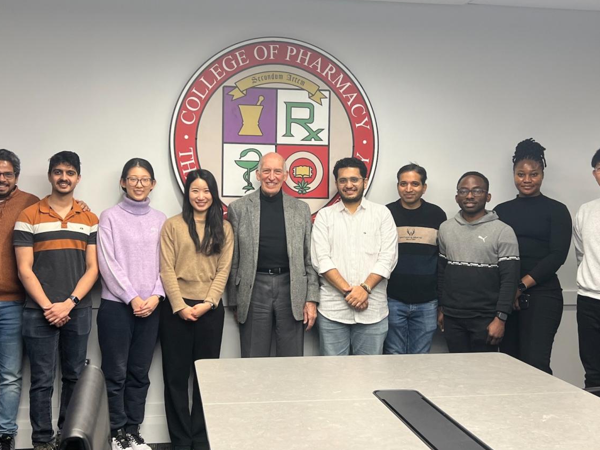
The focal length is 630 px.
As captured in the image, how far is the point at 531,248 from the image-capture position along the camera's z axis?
3.94m

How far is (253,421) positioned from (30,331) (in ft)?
6.66

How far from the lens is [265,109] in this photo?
3.90m

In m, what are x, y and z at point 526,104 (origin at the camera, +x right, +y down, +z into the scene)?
(1.48, -0.79, 4.32)

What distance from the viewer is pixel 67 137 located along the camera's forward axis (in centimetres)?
366

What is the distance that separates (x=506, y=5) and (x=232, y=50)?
1.82 meters

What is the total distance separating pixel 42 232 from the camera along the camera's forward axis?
332 centimetres

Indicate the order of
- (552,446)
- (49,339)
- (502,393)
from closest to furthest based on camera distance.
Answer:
(552,446)
(502,393)
(49,339)

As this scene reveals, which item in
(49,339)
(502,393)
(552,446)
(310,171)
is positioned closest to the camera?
(552,446)

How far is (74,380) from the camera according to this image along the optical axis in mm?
3420

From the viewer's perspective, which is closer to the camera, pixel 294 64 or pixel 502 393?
pixel 502 393

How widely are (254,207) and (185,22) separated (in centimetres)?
121

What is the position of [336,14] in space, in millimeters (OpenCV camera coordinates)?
(221, -1313, 4021)

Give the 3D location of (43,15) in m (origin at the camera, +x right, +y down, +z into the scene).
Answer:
(-1.49, -1.22, 3.62)

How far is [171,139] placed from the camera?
376cm

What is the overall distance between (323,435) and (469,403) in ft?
1.98

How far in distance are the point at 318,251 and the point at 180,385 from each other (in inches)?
43.7

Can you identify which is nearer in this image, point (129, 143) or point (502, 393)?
point (502, 393)

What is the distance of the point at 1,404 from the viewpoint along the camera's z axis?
3389mm

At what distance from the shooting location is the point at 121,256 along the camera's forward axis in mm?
3451

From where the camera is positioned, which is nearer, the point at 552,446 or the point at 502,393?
the point at 552,446

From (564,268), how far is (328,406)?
2942 mm

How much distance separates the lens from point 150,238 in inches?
138
